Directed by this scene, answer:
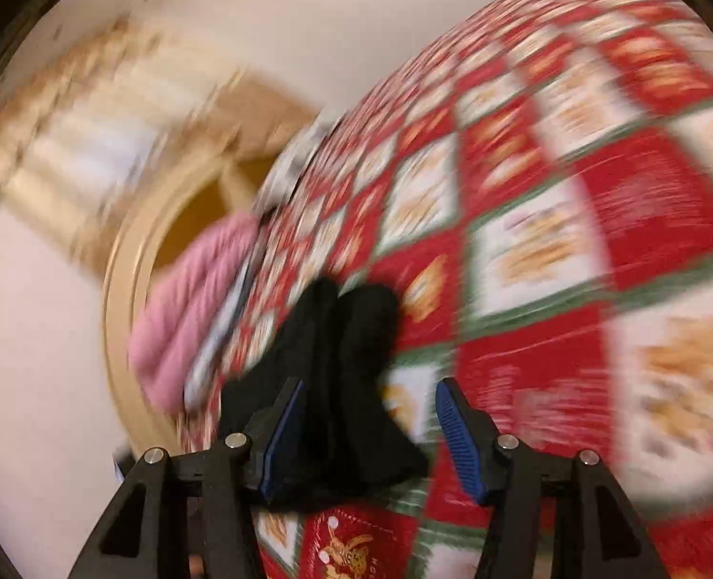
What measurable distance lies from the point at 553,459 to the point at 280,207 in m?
1.010

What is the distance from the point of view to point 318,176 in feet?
2.368

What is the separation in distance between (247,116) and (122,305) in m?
1.117

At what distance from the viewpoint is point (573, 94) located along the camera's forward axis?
5.92 inches

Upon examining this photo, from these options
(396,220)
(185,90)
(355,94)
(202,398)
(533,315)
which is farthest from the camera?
(355,94)

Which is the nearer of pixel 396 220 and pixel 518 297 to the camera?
pixel 518 297

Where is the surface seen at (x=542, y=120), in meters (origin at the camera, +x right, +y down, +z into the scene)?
(0.149, -0.142, 0.175)

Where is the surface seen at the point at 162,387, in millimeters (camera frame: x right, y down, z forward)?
(-460, 222, 551)

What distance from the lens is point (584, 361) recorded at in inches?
3.58

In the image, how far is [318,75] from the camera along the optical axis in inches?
60.71

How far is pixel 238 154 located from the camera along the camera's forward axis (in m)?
1.224

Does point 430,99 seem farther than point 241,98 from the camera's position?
No

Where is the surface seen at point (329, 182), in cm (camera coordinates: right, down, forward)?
(-5.6, -22.1, 57.4)

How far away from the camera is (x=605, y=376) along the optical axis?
80 mm

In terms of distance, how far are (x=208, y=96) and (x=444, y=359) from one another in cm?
175.1

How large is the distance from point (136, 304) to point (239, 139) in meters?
0.899

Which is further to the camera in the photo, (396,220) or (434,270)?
(396,220)

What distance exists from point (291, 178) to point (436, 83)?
2.158 ft

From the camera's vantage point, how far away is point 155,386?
0.552 metres

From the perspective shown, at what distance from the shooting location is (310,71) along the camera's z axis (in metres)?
1.522

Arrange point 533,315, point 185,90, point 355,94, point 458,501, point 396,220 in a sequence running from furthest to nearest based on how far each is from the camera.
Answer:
point 355,94 → point 185,90 → point 396,220 → point 533,315 → point 458,501

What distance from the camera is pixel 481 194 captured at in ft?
0.647

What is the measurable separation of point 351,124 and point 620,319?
953mm
